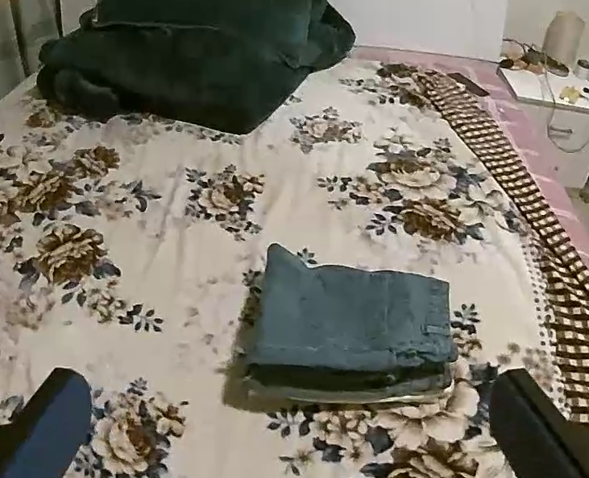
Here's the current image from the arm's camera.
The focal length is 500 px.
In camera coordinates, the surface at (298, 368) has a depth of 682 mm.
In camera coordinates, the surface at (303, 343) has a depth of 701 mm.
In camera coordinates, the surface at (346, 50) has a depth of 1643 mm.
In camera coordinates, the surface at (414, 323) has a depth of 731 mm.
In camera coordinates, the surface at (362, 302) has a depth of 767 mm.
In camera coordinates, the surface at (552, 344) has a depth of 807 mm.
